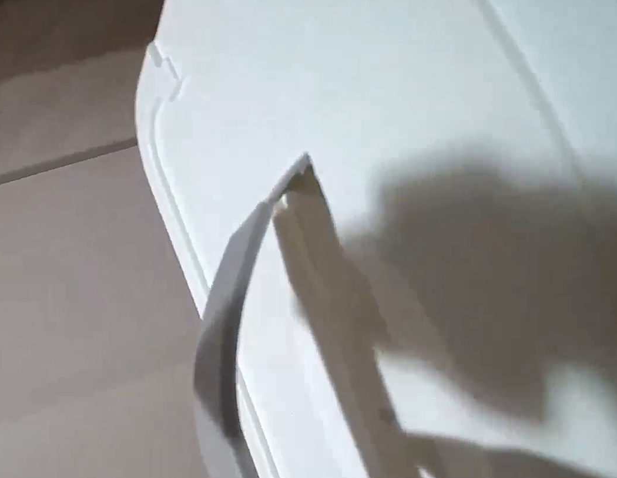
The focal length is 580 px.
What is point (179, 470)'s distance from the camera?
1249mm

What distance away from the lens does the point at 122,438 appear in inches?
48.58

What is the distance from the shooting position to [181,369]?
135.7 cm

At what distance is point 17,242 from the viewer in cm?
118.7

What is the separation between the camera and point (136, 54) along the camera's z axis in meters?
1.764

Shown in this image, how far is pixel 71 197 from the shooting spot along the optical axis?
1.279 meters
